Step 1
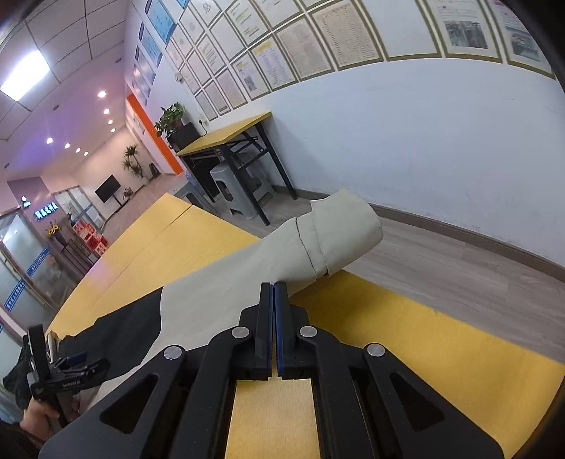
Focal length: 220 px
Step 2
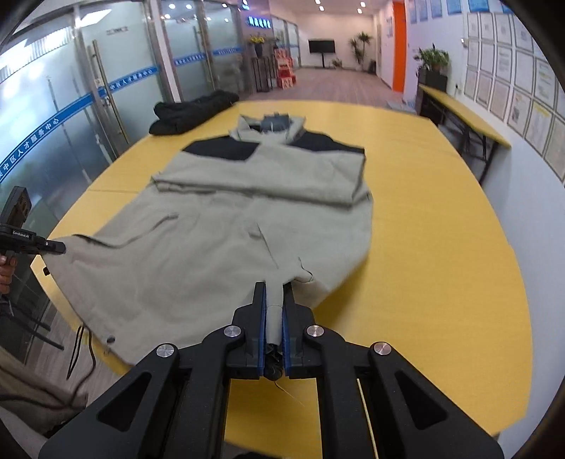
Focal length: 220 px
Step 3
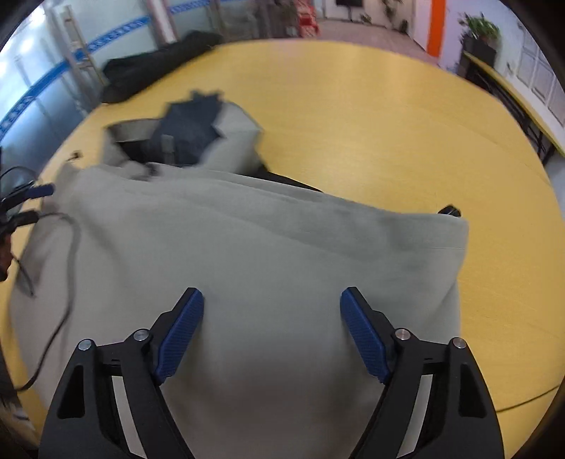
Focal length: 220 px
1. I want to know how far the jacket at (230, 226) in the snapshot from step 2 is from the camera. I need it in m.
0.374 meters.
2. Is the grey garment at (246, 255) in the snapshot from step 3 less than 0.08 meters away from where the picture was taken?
No.
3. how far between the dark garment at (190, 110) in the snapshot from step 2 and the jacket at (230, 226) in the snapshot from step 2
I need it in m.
0.734 meters.
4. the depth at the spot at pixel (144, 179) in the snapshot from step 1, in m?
6.033 meters.
